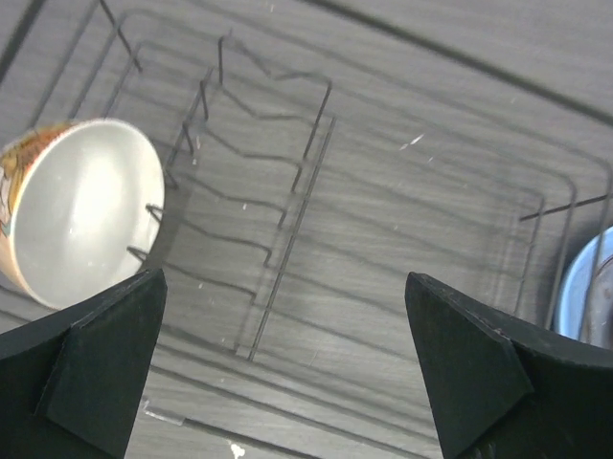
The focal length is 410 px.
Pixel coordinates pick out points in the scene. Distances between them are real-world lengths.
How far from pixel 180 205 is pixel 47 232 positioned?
0.391 ft

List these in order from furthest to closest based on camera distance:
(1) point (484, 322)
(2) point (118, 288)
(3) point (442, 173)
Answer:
(3) point (442, 173) > (2) point (118, 288) > (1) point (484, 322)

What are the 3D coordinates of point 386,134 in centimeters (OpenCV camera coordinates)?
(7.0, -8.4, 36.9)

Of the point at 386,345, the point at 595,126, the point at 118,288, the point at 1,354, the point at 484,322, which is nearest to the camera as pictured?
the point at 1,354

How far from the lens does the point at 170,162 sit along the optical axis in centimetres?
33.3

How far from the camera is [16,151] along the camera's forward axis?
0.655 ft

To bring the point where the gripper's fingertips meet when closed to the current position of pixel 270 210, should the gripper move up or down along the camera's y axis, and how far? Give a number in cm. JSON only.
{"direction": "up", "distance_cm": 3.4}

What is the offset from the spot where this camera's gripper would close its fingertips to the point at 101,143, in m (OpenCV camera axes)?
(-0.112, -0.069, 0.090)

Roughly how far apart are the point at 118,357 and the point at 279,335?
8.88 inches

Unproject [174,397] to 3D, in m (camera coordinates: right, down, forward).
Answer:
(-0.099, 0.126, 0.306)

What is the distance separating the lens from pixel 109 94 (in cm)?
33.7

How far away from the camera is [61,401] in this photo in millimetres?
80

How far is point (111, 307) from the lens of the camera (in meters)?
0.10

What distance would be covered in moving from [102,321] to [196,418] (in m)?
0.24

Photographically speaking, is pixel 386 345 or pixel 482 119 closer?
pixel 386 345

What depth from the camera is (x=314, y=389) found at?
0.32 m

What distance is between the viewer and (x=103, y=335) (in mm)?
98

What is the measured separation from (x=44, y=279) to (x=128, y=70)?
0.659 feet

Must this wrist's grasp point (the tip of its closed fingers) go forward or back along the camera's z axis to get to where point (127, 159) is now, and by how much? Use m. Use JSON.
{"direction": "forward", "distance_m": 0.116}

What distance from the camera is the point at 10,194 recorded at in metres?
0.19

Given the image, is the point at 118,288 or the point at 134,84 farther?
the point at 134,84

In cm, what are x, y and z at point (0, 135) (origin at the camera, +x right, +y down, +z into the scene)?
(-24.4, -7.5, 31.7)

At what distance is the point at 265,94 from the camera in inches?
14.09

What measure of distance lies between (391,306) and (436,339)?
229 mm

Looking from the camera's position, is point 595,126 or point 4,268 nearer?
point 4,268

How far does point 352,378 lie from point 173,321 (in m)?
0.15

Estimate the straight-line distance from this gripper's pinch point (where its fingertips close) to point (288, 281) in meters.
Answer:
0.19
